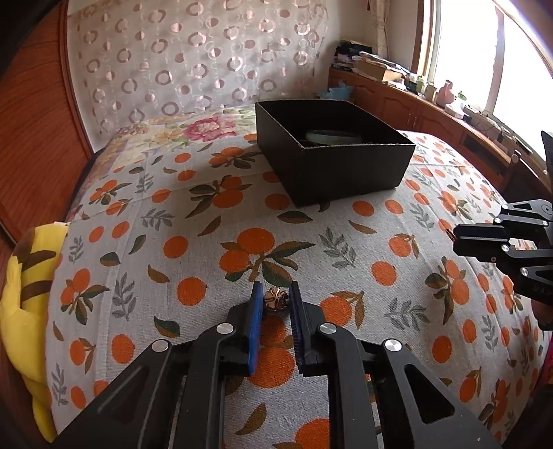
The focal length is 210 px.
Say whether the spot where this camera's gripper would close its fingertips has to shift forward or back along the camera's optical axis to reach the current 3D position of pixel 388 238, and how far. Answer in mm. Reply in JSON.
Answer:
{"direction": "forward", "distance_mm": 30}

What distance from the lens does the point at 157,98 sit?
137.2 cm

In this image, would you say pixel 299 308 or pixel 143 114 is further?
pixel 143 114

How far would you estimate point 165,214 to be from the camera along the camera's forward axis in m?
0.172

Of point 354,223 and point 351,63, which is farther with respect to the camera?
point 351,63

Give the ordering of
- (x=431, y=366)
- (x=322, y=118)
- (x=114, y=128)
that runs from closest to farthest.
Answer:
1. (x=431, y=366)
2. (x=322, y=118)
3. (x=114, y=128)

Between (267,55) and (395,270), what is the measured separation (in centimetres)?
209.1

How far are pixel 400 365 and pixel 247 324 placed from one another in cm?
6.3

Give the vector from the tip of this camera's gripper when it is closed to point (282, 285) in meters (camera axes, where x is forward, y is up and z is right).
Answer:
(0.003, 0.002, 0.004)

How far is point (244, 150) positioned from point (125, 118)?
198.7 cm

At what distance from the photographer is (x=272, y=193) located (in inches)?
7.42

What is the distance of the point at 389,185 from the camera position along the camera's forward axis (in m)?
0.195

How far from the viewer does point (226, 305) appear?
0.407 feet

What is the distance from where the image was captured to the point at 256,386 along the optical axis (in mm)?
94

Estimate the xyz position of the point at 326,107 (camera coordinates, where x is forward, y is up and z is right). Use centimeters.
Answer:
(23.0, 16.2, 6.3)

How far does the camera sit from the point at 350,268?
0.468 feet

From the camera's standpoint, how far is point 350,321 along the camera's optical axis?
0.118 metres

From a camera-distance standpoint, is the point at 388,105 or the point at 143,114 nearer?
the point at 388,105

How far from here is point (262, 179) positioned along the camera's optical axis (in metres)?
0.202

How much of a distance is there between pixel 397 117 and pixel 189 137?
1.424 meters

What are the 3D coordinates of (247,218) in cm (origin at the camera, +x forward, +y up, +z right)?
(17.0, 1.3, -2.3)

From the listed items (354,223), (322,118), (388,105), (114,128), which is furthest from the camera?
(114,128)

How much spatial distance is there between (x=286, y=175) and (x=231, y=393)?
0.167m

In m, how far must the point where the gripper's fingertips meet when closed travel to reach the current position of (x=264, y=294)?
0.008

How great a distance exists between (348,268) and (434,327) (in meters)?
0.083

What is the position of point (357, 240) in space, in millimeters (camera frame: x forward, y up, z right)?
(158, -4, 63)

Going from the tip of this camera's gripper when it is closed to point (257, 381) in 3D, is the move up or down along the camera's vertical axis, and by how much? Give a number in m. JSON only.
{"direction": "down", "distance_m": 0.045}
